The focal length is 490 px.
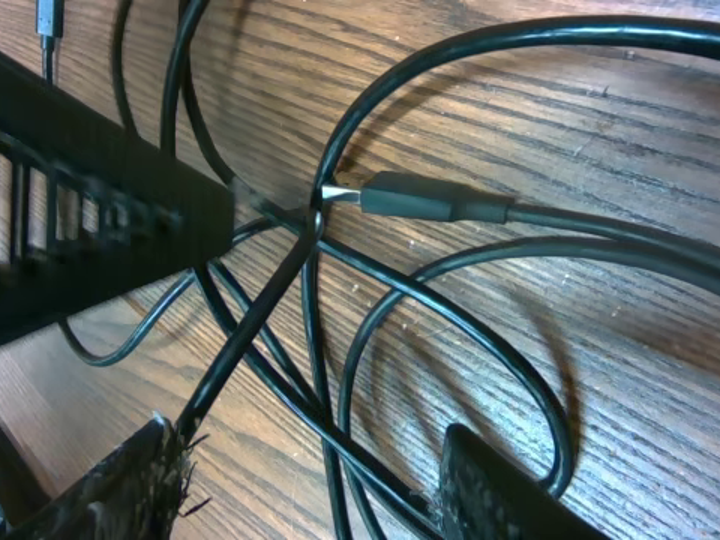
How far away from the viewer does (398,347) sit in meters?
0.152

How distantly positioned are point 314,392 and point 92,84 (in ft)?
0.614

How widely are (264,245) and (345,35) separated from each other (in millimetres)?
76

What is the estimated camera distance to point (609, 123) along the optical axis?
0.369ft

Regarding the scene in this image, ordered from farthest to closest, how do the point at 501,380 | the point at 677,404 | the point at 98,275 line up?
1. the point at 501,380
2. the point at 677,404
3. the point at 98,275

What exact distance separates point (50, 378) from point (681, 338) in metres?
0.353

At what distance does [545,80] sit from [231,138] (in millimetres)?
111

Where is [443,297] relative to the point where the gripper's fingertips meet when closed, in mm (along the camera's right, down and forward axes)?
(31, -27, 43)

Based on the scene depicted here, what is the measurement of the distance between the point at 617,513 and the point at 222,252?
115mm

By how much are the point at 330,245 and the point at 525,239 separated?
59 millimetres

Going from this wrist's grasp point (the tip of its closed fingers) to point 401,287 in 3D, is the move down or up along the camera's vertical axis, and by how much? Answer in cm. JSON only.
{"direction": "up", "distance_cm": 2.9}

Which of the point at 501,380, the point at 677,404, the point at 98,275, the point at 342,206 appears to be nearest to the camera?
the point at 98,275

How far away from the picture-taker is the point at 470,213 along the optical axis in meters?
0.128

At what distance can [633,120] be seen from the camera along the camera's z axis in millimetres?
110

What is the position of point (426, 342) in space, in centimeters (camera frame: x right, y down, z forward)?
(1.9, 2.1, 14.6)

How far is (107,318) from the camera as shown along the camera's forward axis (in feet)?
0.834

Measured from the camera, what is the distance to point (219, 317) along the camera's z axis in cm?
18.8

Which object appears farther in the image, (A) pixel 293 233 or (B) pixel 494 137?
(A) pixel 293 233

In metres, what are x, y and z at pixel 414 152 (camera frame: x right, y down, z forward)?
(0.015, -0.033, 0.139)

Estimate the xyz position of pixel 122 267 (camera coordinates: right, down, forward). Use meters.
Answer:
(-0.048, 0.000, 0.094)

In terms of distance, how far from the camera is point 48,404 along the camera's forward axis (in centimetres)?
32.2

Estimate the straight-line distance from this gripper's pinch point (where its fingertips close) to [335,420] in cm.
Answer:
7.7

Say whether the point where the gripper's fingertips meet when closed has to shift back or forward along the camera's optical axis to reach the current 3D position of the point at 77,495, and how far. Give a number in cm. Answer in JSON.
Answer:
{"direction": "back", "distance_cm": 3.5}

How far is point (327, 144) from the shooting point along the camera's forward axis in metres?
0.150

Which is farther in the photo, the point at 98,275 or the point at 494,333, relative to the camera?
the point at 494,333

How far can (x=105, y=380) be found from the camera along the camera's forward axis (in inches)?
10.49

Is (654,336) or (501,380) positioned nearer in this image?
(654,336)
